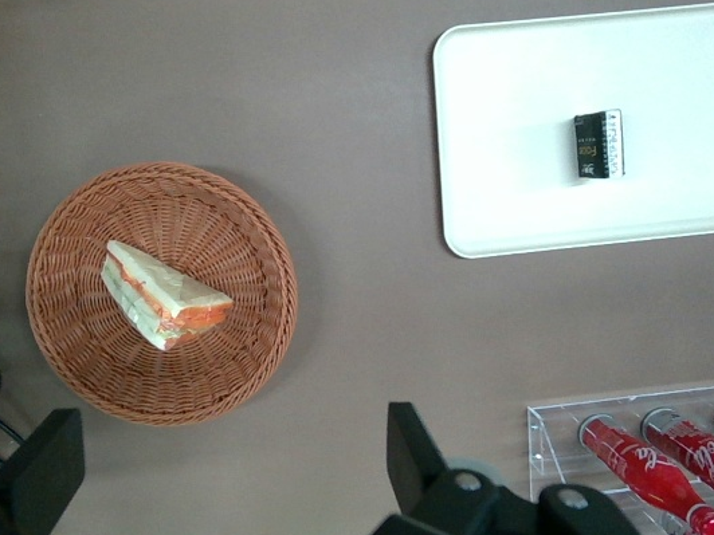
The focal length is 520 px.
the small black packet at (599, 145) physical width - 4.9 centimetres
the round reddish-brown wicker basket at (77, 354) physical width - 29.2 centimetres
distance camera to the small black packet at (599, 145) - 56.6 centimetres
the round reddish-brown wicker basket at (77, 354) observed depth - 58.8 centimetres
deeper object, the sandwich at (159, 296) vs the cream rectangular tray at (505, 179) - the cream rectangular tray
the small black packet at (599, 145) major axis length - 7.0 centimetres
